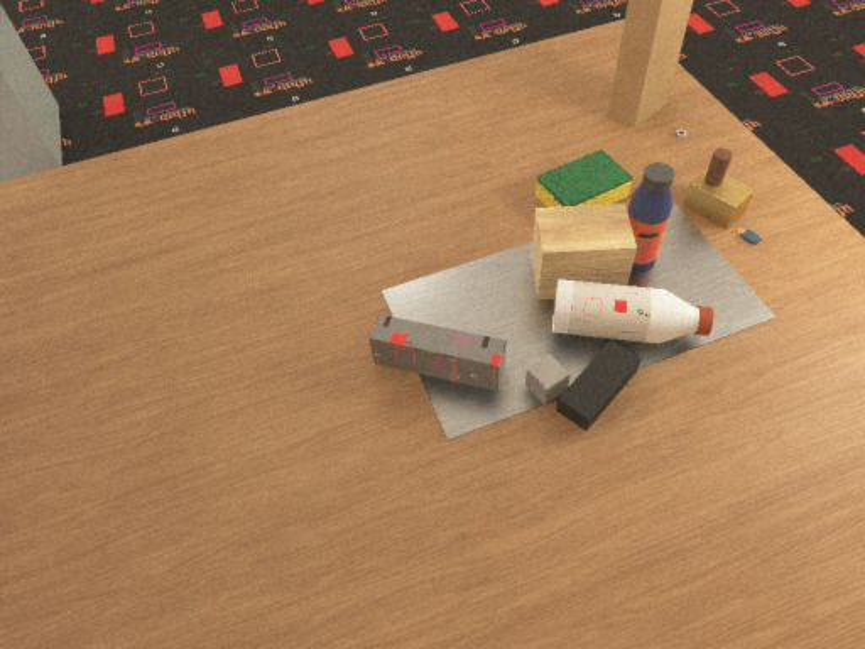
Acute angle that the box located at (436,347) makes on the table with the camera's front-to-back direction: 69°
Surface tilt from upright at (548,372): 89°
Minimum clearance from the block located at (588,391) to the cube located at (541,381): 0.005 m
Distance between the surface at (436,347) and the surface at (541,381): 0.108 m
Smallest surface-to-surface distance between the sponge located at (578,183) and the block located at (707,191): 0.067 m
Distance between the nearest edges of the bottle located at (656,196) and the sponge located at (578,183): 0.066 m
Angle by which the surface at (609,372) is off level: 0°
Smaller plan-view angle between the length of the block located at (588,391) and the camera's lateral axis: 48°
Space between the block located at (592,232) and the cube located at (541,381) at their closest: 0.094 m
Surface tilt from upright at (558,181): 89°
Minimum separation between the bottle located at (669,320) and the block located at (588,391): 0.006 m
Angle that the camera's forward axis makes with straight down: 37°
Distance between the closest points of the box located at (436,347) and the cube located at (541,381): 0.025 m
